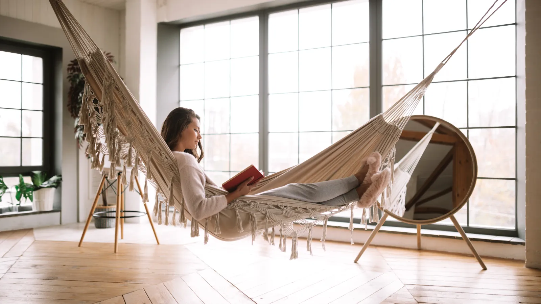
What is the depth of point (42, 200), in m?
3.69
